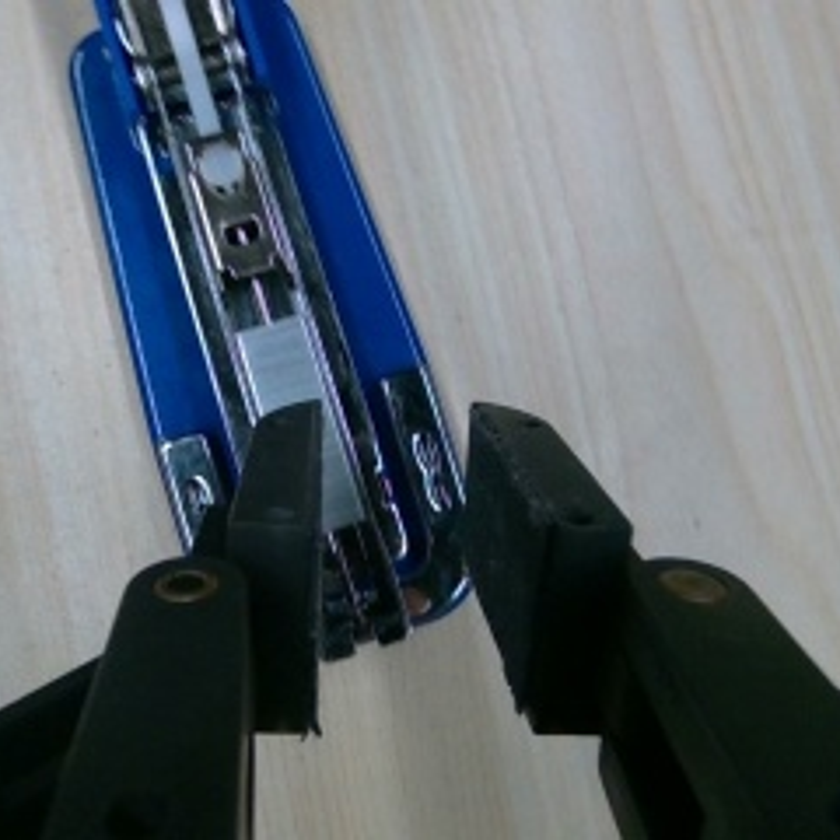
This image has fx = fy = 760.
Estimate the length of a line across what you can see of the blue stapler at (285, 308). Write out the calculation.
Real span ≈ 5.4 cm
Endpoints: (133, 355), (394, 276)
Apparent span = √((394 - 133)² + (355 - 276)²) = 273 px
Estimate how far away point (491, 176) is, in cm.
16.5
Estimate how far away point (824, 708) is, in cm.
5.5
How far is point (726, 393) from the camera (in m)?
0.165
